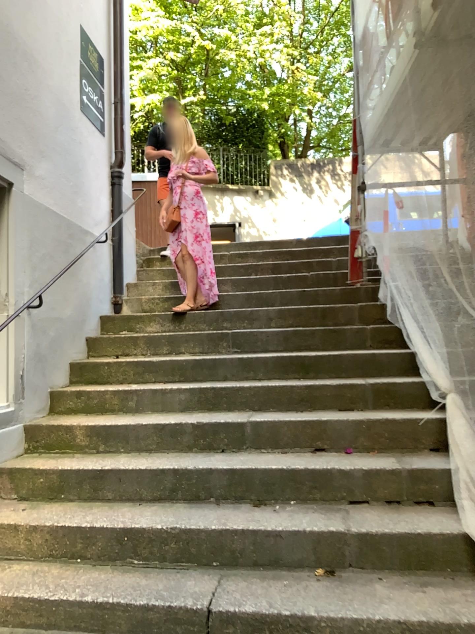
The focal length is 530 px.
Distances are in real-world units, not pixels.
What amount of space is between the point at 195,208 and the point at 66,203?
1.08m

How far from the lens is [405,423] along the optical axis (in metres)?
2.91

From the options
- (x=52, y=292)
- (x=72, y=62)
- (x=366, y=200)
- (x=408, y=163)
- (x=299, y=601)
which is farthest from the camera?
(x=366, y=200)

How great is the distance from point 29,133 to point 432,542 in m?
3.10

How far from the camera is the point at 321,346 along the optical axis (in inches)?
144

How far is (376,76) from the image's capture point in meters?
4.05

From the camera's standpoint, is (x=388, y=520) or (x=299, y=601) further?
(x=388, y=520)

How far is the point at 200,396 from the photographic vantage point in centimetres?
337

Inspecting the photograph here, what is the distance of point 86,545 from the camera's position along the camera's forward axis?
2375mm

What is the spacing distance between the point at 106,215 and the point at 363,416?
119 inches

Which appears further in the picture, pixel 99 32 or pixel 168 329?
pixel 99 32

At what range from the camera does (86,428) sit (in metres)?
3.12

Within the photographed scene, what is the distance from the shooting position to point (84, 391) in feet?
11.6

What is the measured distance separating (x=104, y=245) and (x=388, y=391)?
2806 mm

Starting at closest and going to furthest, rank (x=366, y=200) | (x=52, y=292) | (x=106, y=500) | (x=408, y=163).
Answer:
(x=106, y=500) → (x=408, y=163) → (x=52, y=292) → (x=366, y=200)

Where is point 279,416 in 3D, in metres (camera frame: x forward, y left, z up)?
(3.06, -0.24, -0.58)

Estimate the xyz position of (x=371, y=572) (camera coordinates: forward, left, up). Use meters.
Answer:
(2.18, -0.54, -1.05)

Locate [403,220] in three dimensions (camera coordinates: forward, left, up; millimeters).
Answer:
(3449, -1069, 614)

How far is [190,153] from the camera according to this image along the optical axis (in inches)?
176

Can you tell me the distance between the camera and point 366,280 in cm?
473

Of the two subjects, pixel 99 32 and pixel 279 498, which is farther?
pixel 99 32

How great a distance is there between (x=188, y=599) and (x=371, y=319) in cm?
252

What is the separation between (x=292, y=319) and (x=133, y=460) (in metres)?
1.76
